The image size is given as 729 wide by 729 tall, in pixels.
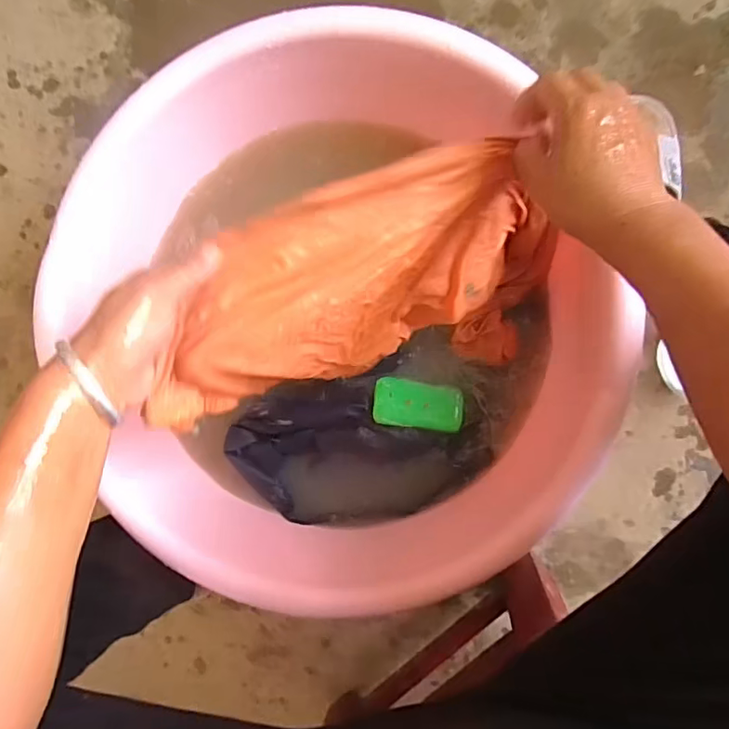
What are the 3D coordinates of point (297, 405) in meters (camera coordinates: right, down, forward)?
(-0.077, 0.047, 0.600)

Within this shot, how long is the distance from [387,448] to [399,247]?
0.903 feet

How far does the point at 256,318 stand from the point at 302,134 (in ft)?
1.136

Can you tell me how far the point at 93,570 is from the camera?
0.495 meters

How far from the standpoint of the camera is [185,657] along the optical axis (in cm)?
73.7

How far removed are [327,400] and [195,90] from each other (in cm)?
35.4

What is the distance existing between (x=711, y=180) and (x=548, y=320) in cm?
28.1

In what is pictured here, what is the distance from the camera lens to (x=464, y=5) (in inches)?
26.53

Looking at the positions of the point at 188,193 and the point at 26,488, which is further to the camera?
the point at 188,193

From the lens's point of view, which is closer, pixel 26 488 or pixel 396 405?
pixel 26 488

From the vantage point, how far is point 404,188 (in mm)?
371

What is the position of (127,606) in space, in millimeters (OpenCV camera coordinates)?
(-235, 241, 518)

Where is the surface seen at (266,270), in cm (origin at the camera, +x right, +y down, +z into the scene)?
(-6.9, -6.5, 36.2)

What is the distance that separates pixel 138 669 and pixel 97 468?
1.903 feet

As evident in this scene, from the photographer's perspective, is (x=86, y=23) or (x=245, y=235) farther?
(x=86, y=23)

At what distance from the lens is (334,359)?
1.462 ft

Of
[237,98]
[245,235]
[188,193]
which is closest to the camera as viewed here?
[245,235]

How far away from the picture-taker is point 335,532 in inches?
22.84

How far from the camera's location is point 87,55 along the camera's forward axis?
748 millimetres

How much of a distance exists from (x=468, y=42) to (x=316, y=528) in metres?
0.509

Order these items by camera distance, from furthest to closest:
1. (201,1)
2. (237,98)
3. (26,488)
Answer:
1. (201,1)
2. (237,98)
3. (26,488)

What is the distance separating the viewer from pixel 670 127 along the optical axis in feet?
1.984

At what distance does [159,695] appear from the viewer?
727 mm
